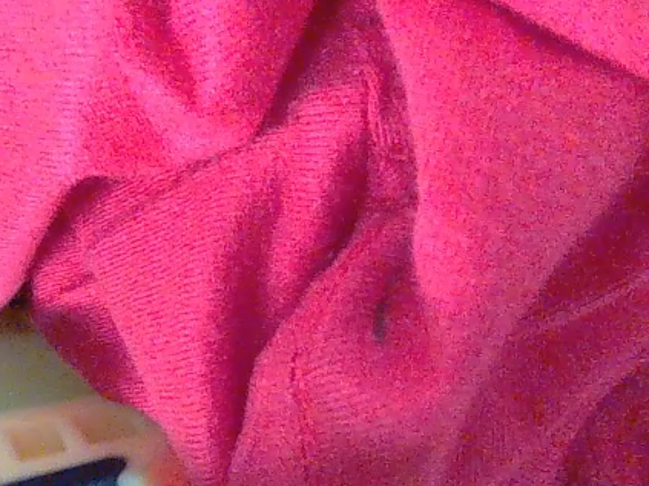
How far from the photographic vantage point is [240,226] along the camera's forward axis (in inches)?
2.77

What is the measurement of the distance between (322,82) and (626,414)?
0.270ft

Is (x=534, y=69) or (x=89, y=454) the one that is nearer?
(x=534, y=69)

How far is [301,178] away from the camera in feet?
0.234

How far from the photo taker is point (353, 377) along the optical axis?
0.199 ft

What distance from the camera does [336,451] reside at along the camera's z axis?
0.195 ft

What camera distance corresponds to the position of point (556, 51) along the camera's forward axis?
0.223 feet

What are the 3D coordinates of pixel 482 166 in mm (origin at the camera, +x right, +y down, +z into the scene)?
(17, -8, 65)

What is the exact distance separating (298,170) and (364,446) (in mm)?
32

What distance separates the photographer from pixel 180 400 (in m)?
0.069

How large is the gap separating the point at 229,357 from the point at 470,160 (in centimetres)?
3.5

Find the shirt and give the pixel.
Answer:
[396,218]

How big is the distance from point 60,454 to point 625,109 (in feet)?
0.295

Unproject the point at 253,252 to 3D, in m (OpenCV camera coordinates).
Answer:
(-0.008, 0.001, 0.071)

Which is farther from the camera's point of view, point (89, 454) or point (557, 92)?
point (89, 454)

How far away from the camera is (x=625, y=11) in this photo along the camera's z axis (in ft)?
0.217

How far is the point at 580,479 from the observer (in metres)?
0.108
